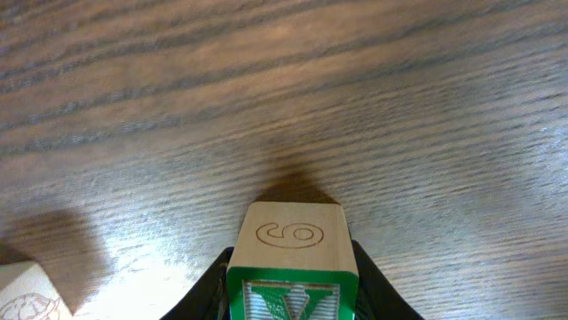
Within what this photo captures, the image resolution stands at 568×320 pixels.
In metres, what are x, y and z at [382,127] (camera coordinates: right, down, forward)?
(0.029, -0.010, 0.083)

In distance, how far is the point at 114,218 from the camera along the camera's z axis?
101 millimetres

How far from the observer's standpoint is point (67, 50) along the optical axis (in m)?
0.084

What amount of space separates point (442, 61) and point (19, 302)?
15.8 cm

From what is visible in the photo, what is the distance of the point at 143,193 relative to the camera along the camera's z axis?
3.79 inches

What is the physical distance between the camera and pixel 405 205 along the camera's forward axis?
9.1 cm

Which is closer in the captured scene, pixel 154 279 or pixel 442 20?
pixel 442 20

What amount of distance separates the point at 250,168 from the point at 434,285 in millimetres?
76

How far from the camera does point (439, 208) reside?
9.0cm

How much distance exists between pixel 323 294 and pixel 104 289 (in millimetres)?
94

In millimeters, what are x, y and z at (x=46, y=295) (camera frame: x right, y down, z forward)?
(-92, 52, 110)

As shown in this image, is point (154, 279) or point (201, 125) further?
point (154, 279)

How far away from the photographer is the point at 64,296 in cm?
11.5

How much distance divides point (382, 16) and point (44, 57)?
98 mm

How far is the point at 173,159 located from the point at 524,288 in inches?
4.97

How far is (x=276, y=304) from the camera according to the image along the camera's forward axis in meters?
0.069

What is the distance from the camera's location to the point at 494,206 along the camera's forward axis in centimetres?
8.9

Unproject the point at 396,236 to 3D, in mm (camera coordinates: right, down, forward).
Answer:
(37, 25, 95)

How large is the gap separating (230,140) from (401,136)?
0.051 meters

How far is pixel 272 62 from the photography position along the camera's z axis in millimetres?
79
